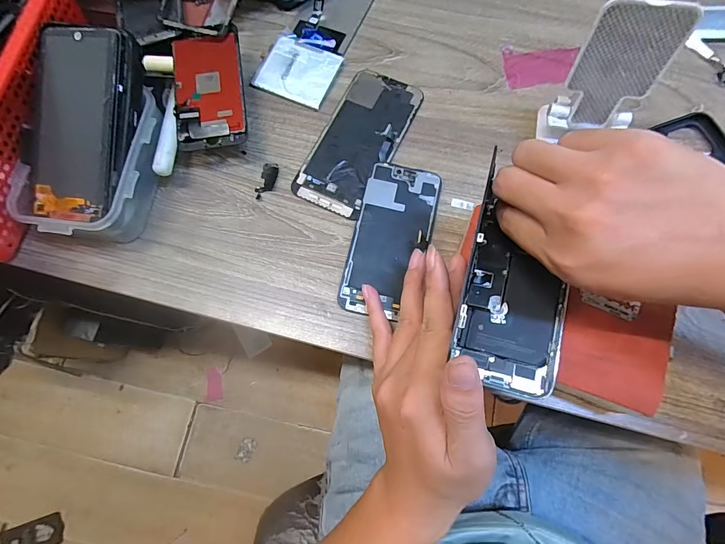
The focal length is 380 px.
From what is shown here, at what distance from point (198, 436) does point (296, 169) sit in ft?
2.940

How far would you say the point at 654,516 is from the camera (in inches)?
15.21

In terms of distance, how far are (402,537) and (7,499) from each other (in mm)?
1209

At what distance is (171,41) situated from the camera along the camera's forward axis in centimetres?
36.1

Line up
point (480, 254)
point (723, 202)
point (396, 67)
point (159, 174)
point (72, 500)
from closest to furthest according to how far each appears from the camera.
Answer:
point (723, 202), point (480, 254), point (159, 174), point (396, 67), point (72, 500)

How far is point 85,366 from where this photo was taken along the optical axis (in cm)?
100.5

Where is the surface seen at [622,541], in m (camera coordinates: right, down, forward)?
(0.261, 0.271, 0.378)

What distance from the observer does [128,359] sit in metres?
1.018

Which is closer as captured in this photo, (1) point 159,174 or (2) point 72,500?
(1) point 159,174

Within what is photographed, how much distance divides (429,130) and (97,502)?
1149 millimetres

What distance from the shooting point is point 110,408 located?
100.5 cm

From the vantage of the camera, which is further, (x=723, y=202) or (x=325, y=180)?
(x=325, y=180)

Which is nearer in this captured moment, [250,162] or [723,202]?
[723,202]

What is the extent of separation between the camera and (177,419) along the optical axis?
0.995 m

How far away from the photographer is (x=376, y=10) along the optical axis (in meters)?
0.412

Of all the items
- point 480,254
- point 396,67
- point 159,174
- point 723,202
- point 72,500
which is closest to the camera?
point 723,202

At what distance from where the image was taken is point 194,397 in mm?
1008

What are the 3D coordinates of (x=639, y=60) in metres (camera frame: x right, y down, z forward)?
(0.208, -0.158, 0.282)

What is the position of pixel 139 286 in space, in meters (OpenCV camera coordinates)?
(-0.197, 0.013, 0.333)

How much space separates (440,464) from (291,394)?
85.6 centimetres

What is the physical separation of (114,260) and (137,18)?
0.236 meters

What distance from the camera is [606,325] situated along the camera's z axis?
0.906 ft

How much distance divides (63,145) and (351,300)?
0.884 ft
